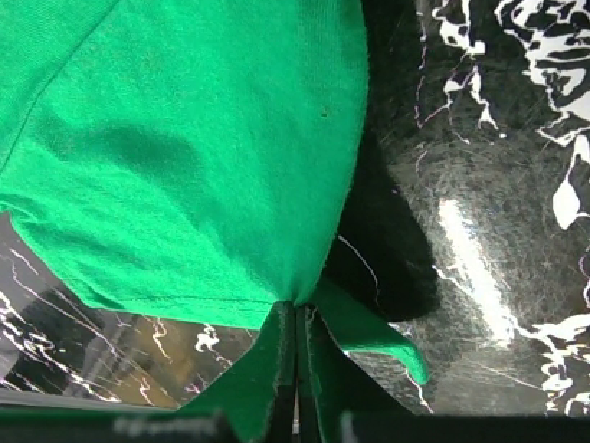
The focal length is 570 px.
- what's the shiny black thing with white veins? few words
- a glossy marble-patterned surface
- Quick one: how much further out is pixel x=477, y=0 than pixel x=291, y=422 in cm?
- Roughly 3.9 cm.
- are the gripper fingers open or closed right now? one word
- Closed
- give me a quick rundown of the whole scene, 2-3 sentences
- A gripper at the bottom of the view is pinching the edge of a green piece of fabric, which looks like a garment. The fabric lies over a glossy black surface with white marble-like veins. A bright light reflection shows on the surface to the right.
